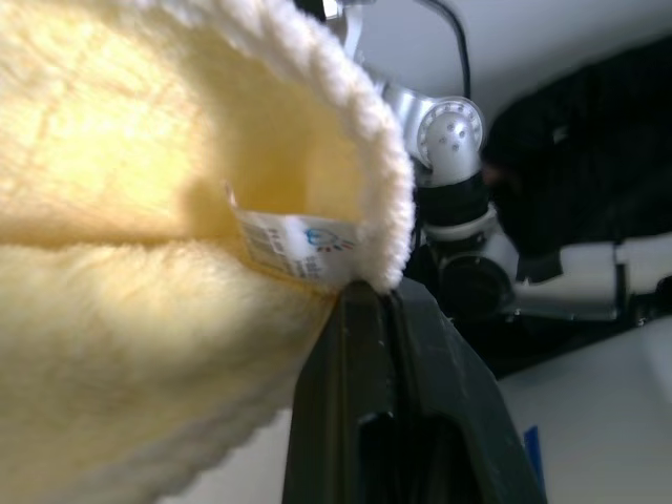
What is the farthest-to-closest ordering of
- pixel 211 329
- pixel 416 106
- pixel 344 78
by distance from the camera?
pixel 416 106, pixel 211 329, pixel 344 78

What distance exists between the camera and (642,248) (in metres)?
0.325

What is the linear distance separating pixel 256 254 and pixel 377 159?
39mm

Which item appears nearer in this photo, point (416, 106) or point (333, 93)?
point (333, 93)

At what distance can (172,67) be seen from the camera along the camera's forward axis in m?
0.083

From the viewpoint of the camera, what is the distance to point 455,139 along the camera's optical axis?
0.317 m

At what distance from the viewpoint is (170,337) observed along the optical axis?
0.299 feet

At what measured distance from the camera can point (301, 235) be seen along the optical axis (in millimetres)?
84

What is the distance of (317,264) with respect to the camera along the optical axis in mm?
87

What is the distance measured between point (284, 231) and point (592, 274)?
0.330 m

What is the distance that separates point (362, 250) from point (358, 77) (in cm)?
3.1

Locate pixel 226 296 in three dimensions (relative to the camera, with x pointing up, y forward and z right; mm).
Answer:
(-10, 94, -25)

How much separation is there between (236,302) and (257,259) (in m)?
0.011

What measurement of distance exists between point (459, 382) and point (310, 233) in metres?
0.040

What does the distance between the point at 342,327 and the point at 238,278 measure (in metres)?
0.035

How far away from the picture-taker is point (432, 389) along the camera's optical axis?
0.060 meters

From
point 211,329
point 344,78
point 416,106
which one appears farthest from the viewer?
point 416,106

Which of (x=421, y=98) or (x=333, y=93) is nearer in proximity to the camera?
(x=333, y=93)

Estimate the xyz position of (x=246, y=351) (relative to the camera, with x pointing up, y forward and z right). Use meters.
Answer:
(-0.022, 0.094, -0.021)

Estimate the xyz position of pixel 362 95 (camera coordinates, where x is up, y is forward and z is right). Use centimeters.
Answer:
(2.5, 6.5, 0.4)

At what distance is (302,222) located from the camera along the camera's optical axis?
8.2 cm

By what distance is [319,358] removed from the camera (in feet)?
0.227

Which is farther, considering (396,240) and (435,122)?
(435,122)
